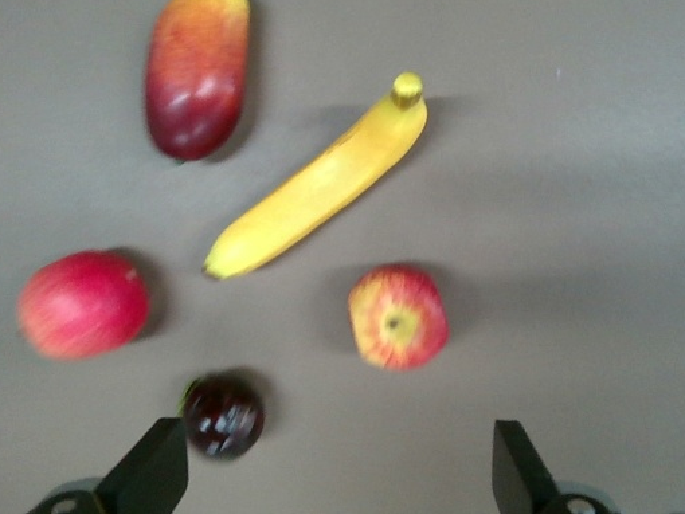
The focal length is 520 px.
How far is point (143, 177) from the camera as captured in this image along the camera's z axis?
1.319 ft

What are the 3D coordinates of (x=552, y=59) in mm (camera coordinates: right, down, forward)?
(153, -143, 366)

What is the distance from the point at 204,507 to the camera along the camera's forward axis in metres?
0.438

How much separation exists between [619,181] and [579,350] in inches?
5.23

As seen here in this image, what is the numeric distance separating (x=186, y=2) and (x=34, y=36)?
14.1 cm

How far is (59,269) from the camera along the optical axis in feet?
1.174

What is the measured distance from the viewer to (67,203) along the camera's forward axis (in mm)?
409

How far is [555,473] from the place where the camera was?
41.1 cm

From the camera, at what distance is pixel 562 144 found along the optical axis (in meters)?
0.374

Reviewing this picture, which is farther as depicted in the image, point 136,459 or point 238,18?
point 238,18

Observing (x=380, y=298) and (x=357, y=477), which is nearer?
(x=380, y=298)

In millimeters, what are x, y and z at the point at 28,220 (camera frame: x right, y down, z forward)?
(-241, -28, 413)

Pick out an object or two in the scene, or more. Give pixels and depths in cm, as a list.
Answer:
- apple (398,316): 33.8 cm
- dark plum (222,416): 37.3 cm

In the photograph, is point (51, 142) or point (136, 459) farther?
point (51, 142)

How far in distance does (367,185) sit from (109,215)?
201 millimetres

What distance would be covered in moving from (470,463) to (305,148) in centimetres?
28.2

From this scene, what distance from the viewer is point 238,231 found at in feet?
1.175

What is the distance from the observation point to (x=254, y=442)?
38.7cm
